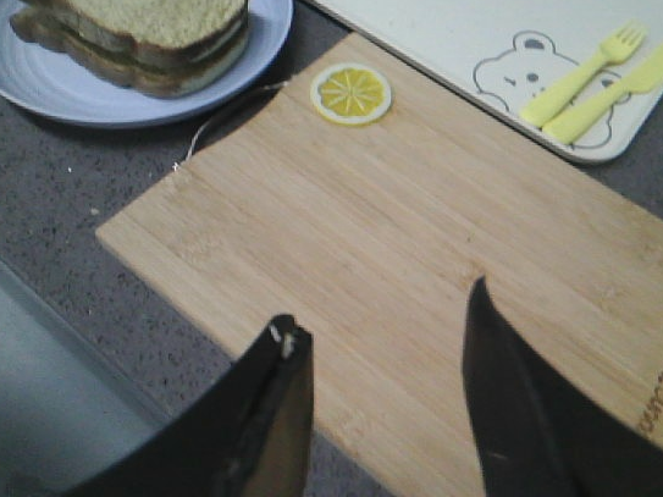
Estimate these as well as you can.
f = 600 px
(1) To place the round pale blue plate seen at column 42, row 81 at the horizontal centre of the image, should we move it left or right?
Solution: right
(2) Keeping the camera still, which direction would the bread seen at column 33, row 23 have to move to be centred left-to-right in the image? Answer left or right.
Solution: right
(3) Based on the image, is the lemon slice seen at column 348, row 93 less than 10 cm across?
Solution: yes
